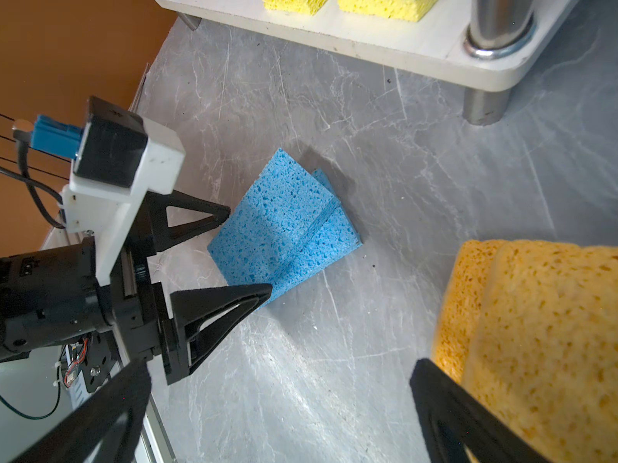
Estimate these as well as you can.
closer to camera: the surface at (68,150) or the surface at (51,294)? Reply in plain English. Of the surface at (68,150) and the surface at (51,294), the lower depth value goes to the surface at (68,150).
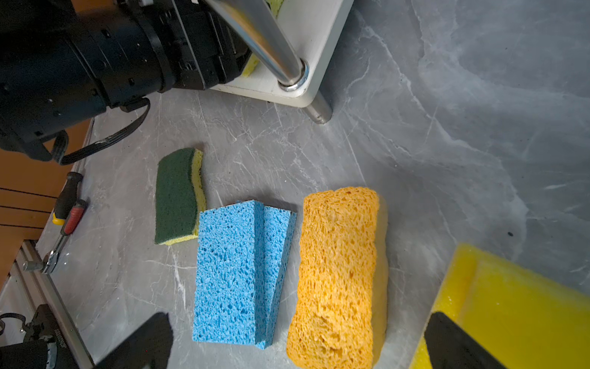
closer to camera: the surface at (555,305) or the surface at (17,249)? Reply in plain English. Of the surface at (555,305) and the surface at (17,249), the lower depth value goes to the surface at (555,305).
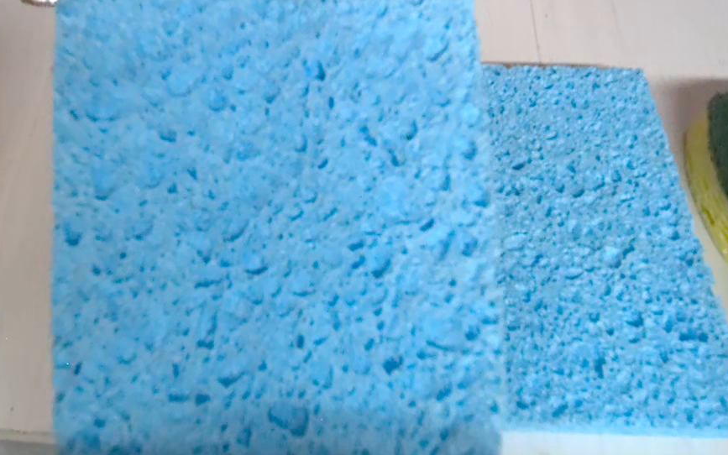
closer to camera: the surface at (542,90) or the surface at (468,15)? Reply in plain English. Of the surface at (542,90) and the surface at (468,15), the lower depth value goes to the surface at (468,15).
